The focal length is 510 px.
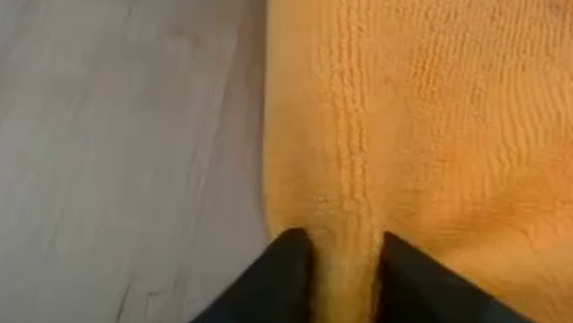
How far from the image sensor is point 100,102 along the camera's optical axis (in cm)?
11.6

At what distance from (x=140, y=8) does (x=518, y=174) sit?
0.103 m

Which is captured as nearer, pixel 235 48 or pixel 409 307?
pixel 409 307

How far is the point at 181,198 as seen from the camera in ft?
0.363

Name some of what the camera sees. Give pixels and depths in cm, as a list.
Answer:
- cloth (333, 217): 10.2 cm

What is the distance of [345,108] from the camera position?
0.114 metres

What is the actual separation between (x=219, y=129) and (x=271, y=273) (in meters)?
0.045

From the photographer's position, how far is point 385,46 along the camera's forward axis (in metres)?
0.131

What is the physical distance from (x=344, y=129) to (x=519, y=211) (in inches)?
1.99

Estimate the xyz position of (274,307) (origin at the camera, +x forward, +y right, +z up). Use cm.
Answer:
(7.4, -0.2, -2.1)

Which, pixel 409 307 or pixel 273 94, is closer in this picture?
pixel 409 307

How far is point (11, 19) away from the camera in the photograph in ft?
0.396

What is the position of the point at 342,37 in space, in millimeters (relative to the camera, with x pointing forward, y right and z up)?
(124, 13, 29)

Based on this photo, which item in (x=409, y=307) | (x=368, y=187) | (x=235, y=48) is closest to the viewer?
(x=409, y=307)

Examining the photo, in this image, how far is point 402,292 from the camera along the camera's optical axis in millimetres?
85

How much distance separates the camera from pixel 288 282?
0.083 m

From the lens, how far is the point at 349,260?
0.097 m

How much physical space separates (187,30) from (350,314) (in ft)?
0.257
